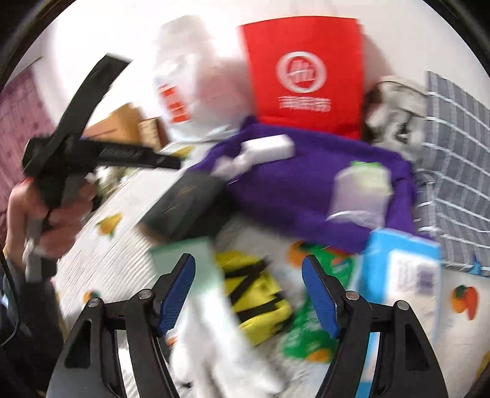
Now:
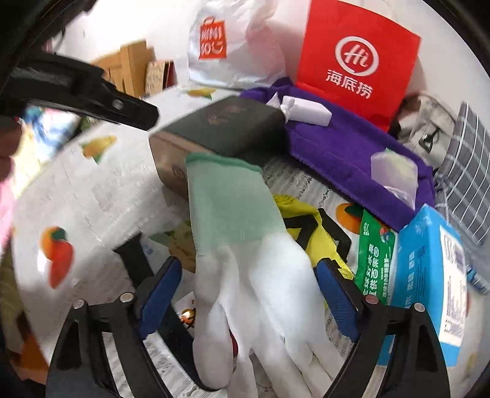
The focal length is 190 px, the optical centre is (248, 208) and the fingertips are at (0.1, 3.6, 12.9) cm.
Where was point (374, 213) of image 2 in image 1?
[328, 245]
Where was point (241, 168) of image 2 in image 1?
[186, 247]
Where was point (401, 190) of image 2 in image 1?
[363, 210]
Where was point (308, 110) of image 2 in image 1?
[267, 150]
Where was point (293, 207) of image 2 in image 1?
[235, 261]
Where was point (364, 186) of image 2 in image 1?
[309, 225]
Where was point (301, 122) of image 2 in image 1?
[264, 163]
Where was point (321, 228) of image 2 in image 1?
[263, 275]
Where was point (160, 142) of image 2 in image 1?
[140, 232]
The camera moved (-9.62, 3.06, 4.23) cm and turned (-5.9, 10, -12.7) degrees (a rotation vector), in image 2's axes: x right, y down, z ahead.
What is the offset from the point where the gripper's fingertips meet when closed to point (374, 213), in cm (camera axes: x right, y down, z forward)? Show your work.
Match in image 1: (328, 245)
Lens distortion: too large to triangulate
Depth ≈ 18.2 cm
Right of the camera ≈ 14.3 cm
Down from the camera ≈ 0.7 cm
Offset = (right, down, depth) − fingertips = (14.3, 0.7, 18.2) − (0.1, 3.6, 12.9) = (14.2, -2.9, 5.3) cm
If I closed now, would that point be between the fingertips? no
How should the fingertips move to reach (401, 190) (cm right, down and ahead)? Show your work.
Match in image 1: (363, 210)
Lens distortion: too large to triangulate
Depth ≈ 19.0 cm
Right of the camera ≈ 20.3 cm
Down from the camera ≈ -2.3 cm
Offset = (right, down, depth) − fingertips = (20.3, -2.3, 19.0) − (0.1, 3.6, 12.9) = (20.2, -5.9, 6.1) cm
If I closed now, would that point be between the fingertips? no
